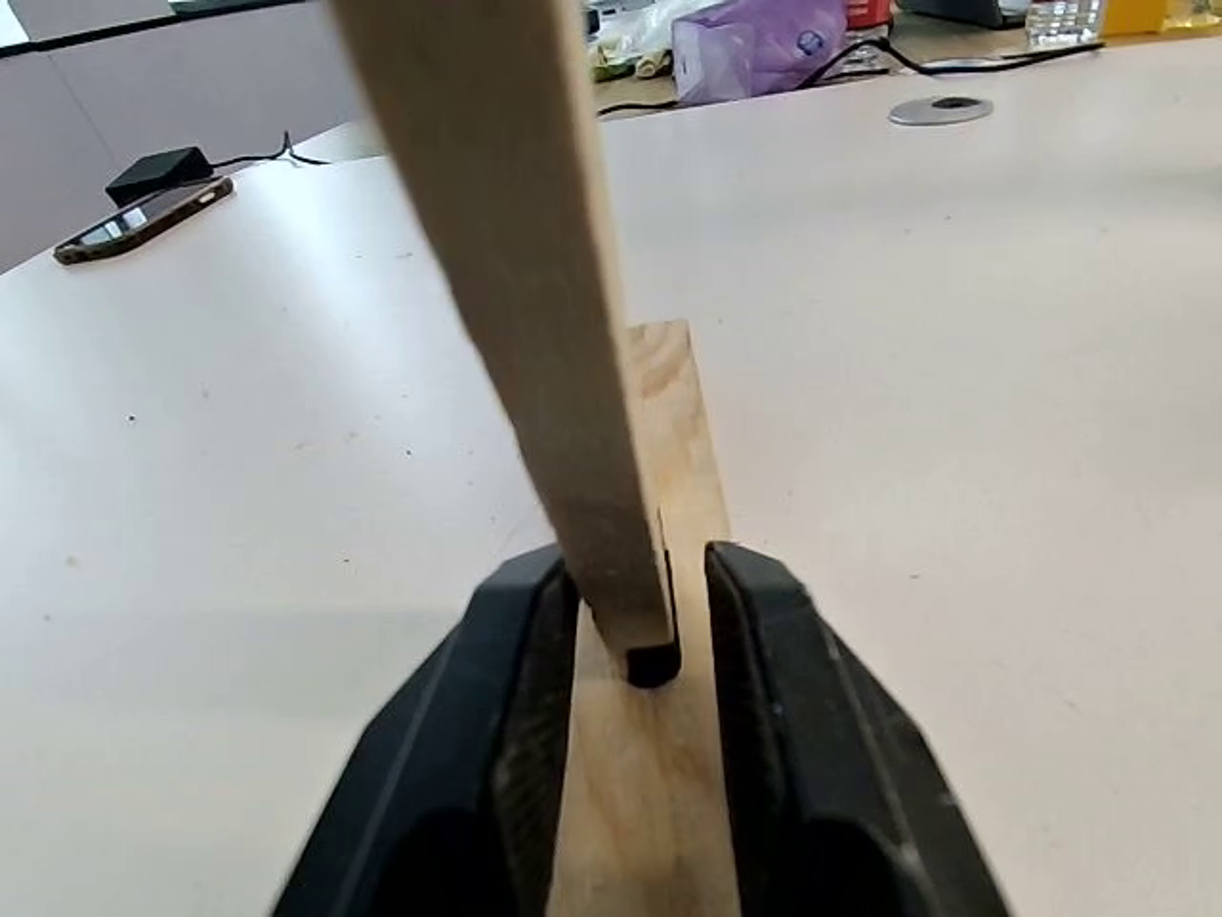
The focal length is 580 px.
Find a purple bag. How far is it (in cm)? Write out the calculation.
Pixel: (739, 48)
Endpoints: (674, 57), (842, 35)
Span in the image = sqrt((842 - 674)^2 + (57 - 35)^2) = 169 px
Actual span: about 15.9 cm
Distance from the camera = focal length * actual span / span in the image = 580 * 15.9 / 169 = 54.6 cm
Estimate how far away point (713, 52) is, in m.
0.529
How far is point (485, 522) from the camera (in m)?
0.154
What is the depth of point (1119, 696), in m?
0.097
